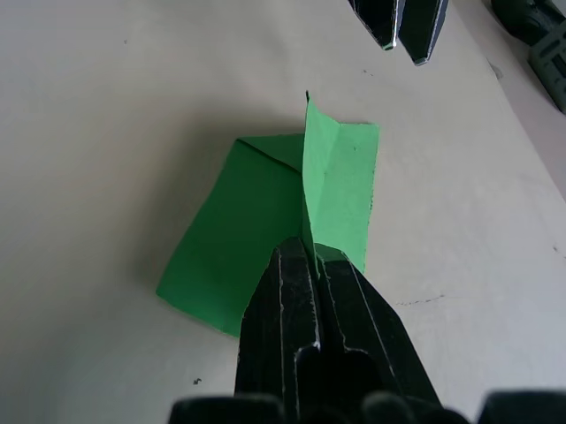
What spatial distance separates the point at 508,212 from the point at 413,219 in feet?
0.288

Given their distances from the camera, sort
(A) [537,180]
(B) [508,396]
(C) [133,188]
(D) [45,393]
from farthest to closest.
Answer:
(A) [537,180] → (C) [133,188] → (D) [45,393] → (B) [508,396]

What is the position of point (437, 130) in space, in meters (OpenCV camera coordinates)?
(0.100, -0.052, 0.224)

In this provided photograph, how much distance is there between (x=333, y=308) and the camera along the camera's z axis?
6.5cm

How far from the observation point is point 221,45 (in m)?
0.176

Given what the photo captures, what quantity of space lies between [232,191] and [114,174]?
4.2 centimetres

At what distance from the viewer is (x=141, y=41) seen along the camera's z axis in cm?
15.3

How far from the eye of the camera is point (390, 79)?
23.0cm

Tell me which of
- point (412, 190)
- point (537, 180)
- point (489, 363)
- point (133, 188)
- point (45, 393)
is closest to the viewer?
point (45, 393)

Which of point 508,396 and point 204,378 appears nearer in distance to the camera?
point 508,396

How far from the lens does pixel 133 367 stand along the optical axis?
0.093 m

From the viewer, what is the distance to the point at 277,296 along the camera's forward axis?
0.222 feet

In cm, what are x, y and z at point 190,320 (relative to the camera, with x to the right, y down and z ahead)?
(-2.8, 3.4, 10.5)

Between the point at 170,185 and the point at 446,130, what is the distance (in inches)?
7.38

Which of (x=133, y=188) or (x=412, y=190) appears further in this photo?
(x=412, y=190)

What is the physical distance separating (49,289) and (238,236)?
5.9 cm

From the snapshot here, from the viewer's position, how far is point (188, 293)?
10.9 centimetres

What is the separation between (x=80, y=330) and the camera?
0.091 m

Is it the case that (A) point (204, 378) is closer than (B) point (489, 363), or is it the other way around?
(A) point (204, 378)

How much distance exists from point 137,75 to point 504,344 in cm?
20.0

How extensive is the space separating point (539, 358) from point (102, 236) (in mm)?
194

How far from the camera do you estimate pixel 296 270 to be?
7.5 centimetres

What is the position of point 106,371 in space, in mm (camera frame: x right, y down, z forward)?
(-46, 42, 90)
